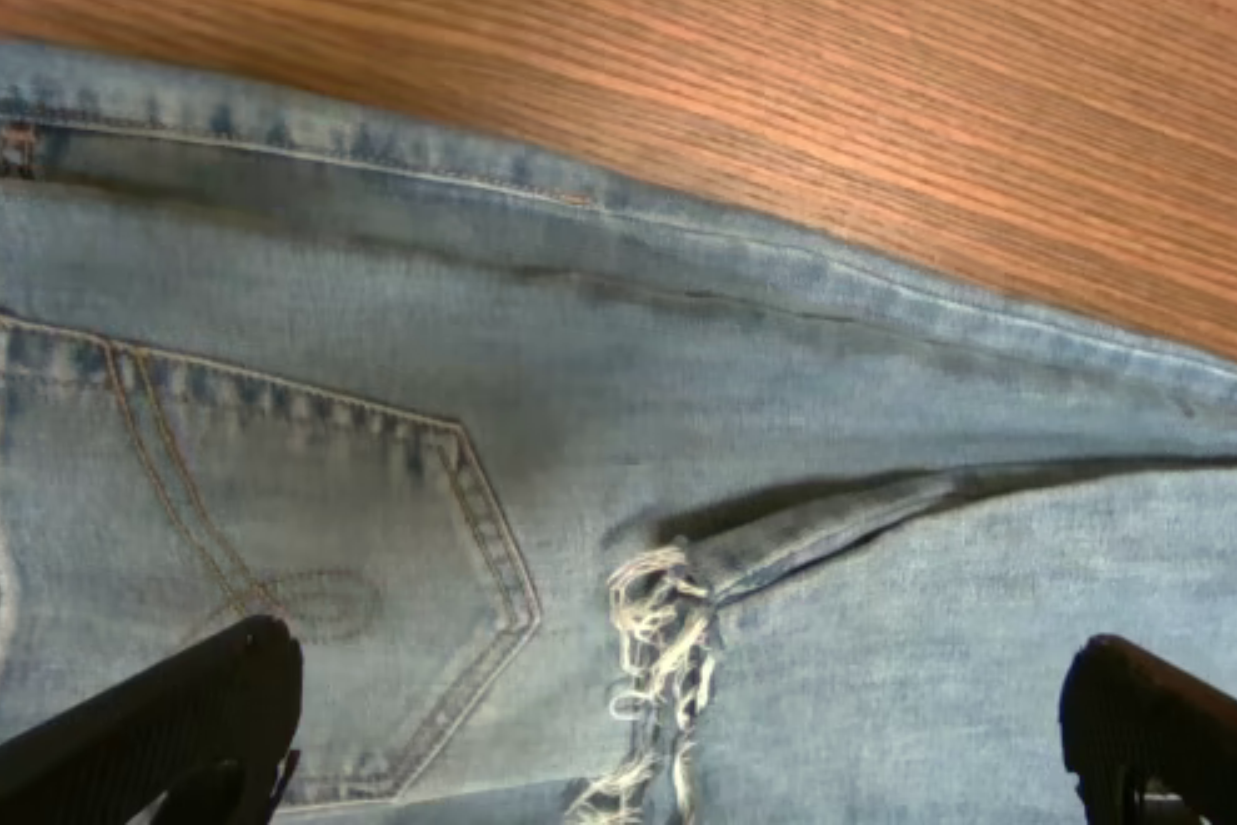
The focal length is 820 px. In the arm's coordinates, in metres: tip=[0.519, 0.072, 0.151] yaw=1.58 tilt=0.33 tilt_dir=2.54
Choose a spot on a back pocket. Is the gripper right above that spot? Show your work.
Back pocket: pixel (263, 548)
Where the gripper would land: (585, 393)
Offset right in the image ~ -0.095 m
Offset up in the image ~ -0.044 m
Image right, in the arm's axes = (cos(yaw), sin(yaw)) = (cos(1.58), sin(1.58)) = (-0.009, 1.000)
Image up, in the arm's axes = (-sin(yaw), cos(yaw)) = (-1.000, -0.009)
Move = offset right * image right + offset up * image up = -0.095 * (-0.009, 1.000) + (-0.044) * (-1.000, -0.009) = (0.045, -0.095) m
Target = tip + move = (0.519, 0.072) + (0.045, -0.095) = (0.564, -0.023) m
Distance to move = sqrt(0.045**2 + (-0.095)**2) = 0.105 m
Lined up (within 0.02 m)? 0.105 >= 0.02, so no
